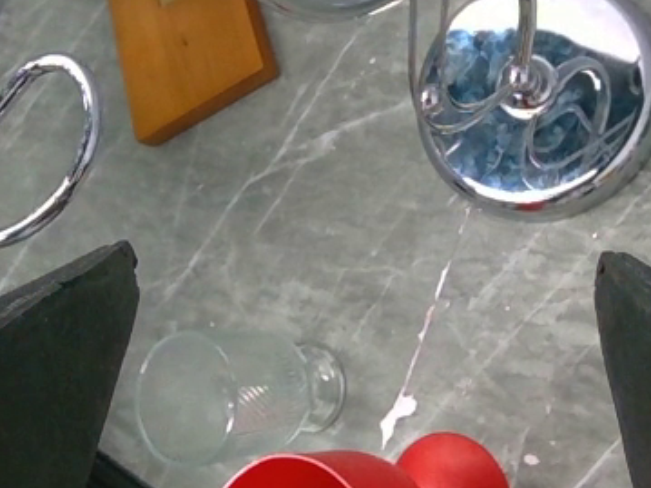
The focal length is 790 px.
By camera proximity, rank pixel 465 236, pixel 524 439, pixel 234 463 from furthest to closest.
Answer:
pixel 234 463, pixel 465 236, pixel 524 439

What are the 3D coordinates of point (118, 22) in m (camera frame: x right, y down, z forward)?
(-0.161, -0.173, 0.615)

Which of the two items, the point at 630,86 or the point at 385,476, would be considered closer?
the point at 385,476

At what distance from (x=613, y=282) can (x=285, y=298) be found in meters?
0.402

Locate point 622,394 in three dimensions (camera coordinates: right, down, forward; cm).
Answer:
(4.9, 2.5, 12.9)

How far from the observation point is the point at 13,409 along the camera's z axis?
0.354ft

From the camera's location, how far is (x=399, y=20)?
1.664 ft

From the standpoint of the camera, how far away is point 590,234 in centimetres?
42.6

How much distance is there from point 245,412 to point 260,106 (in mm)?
208

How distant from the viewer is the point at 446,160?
0.459 m

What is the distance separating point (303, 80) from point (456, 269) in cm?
17.4

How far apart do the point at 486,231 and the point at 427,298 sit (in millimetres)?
54

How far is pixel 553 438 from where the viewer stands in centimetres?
42.6

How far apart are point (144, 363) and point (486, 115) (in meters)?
0.296

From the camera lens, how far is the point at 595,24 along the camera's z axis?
16.39 inches

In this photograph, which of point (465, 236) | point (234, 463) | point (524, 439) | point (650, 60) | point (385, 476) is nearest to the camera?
point (385, 476)

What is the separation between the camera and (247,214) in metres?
0.552

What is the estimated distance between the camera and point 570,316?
427 millimetres

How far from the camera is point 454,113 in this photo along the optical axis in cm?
45.7

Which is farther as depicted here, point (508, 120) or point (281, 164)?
point (281, 164)

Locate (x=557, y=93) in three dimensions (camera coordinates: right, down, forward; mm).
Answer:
(129, -84, 424)

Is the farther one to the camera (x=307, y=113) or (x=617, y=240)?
(x=307, y=113)

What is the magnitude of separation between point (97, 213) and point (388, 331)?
271 mm
